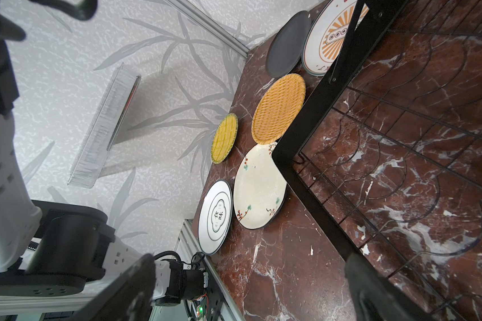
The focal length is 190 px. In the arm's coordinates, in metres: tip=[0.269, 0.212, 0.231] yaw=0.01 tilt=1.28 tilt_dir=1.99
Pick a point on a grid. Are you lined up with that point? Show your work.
Grid: pixel (465, 15)
Going straight down, the gripper lands at: (411, 278)
Offset right in the picture ~ 0.166 m
Offset up in the picture ~ 0.249 m
Picture right, in the arm's axes = (cos(yaw), sin(yaw)) = (cos(0.01), sin(0.01)) = (1.000, 0.010)
Picture up, in the arm's axes = (-sin(yaw), cos(yaw)) = (-0.010, 1.000)
Move = offset right * picture right + offset up * picture up = 0.166 * (1.000, 0.010) + 0.249 * (-0.010, 1.000) = (0.164, 0.251) m
Target = tip + move = (0.269, 0.212) + (0.164, 0.251) = (0.433, 0.463) m
Distance to move = sqrt(0.164**2 + 0.251**2) = 0.300 m
Lined up (within 0.02 m)? 0.300 >= 0.02, so no
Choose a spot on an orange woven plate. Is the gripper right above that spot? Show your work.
Orange woven plate: pixel (280, 104)
Going straight down, the gripper lands at: (411, 278)
Offset right in the picture ~ -0.128 m
Offset up in the picture ~ 0.358 m
Picture right, in the arm's axes = (cos(yaw), sin(yaw)) = (cos(0.01), sin(0.01)) = (1.000, 0.010)
Picture up, in the arm's axes = (-sin(yaw), cos(yaw)) = (-0.010, 1.000)
Move = offset right * picture right + offset up * picture up = -0.128 * (1.000, 0.010) + 0.358 * (-0.010, 1.000) = (-0.132, 0.357) m
Target = tip + move = (0.269, 0.212) + (-0.132, 0.357) = (0.137, 0.569) m
Distance to move = sqrt((-0.132)**2 + 0.357**2) = 0.381 m
Lined up (within 0.02 m)? 0.381 >= 0.02, so no
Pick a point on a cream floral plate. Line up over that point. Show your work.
Cream floral plate: pixel (259, 182)
Going straight down, the gripper lands at: (411, 278)
Offset right in the picture ~ -0.228 m
Offset up in the picture ~ 0.196 m
Picture right, in the arm's axes = (cos(yaw), sin(yaw)) = (cos(0.01), sin(0.01)) = (1.000, 0.010)
Picture up, in the arm's axes = (-sin(yaw), cos(yaw)) = (-0.010, 1.000)
Move = offset right * picture right + offset up * picture up = -0.228 * (1.000, 0.010) + 0.196 * (-0.010, 1.000) = (-0.230, 0.194) m
Target = tip + move = (0.269, 0.212) + (-0.230, 0.194) = (0.039, 0.406) m
Distance to move = sqrt((-0.230)**2 + 0.194**2) = 0.301 m
Already lined up (within 0.02 m)? 0.301 >= 0.02, so no
